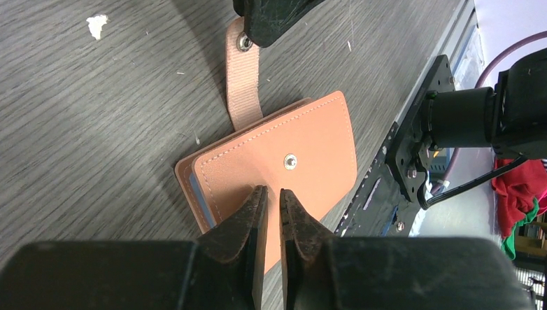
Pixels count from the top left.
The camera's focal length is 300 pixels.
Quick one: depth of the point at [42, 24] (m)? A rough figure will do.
From the viewpoint of this photo, the point at [42, 24] is 0.11 m away.

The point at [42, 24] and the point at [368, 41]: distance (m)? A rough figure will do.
A string stretched from the point at [42, 24] to the point at [368, 41] would measure 0.24 m.

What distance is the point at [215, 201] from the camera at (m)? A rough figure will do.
The camera is separated from the point at [215, 201] by 0.13 m.

